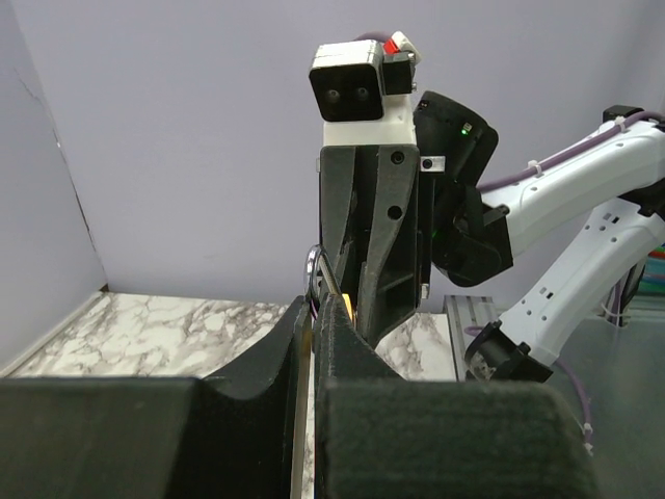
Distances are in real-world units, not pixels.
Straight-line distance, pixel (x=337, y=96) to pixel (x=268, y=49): forty-nine centimetres.
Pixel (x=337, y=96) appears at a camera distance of twenty-four centimetres.
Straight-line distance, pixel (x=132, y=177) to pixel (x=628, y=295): ninety-four centimetres.
